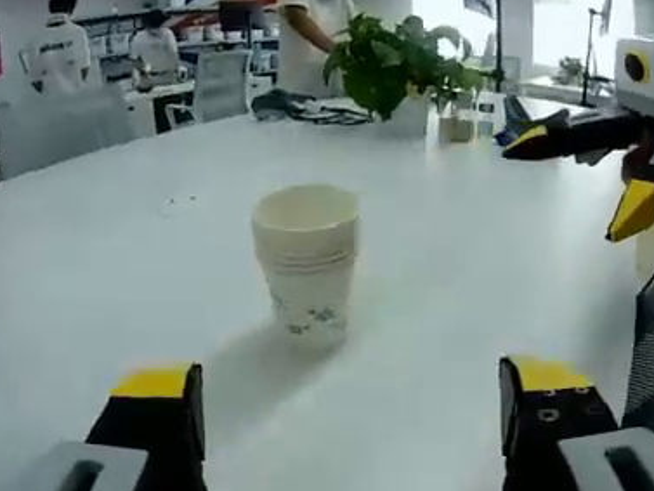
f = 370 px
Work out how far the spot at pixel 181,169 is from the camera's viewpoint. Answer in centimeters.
approx. 70.9 cm
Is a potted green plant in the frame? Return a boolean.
true
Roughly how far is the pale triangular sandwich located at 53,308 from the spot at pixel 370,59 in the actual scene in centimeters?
not in this picture
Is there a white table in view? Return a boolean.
true
